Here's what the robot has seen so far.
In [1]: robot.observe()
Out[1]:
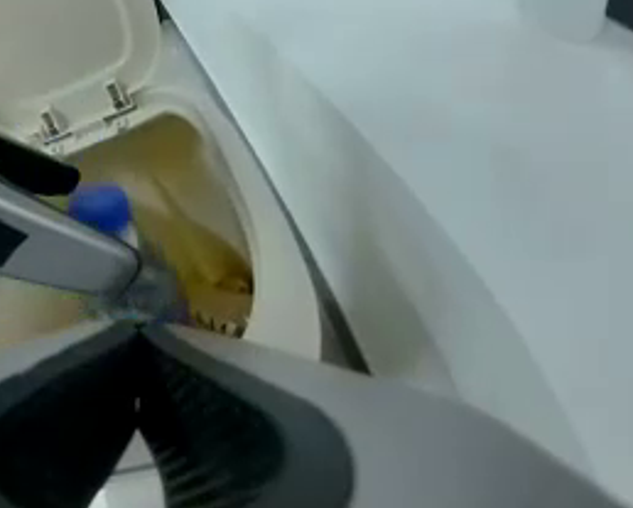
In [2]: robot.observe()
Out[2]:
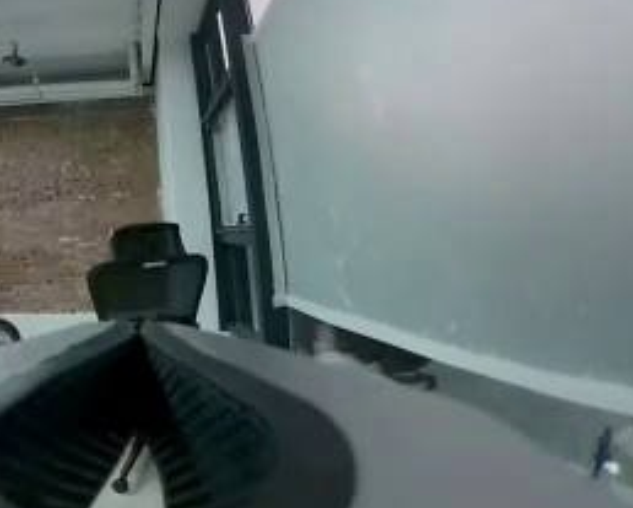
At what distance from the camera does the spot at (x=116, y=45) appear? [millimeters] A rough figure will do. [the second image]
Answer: 2579 mm.
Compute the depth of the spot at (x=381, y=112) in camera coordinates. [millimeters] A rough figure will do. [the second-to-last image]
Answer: I'd estimate 259 mm.
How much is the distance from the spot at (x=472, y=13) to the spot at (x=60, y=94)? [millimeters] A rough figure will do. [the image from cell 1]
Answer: Estimated: 387 mm.
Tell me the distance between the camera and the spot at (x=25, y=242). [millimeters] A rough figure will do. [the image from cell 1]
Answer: Around 123 mm.
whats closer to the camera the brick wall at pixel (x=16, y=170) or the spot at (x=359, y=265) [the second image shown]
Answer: It's the spot at (x=359, y=265).
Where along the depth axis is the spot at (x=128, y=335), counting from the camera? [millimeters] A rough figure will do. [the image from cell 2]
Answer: I'd estimate 101 mm.
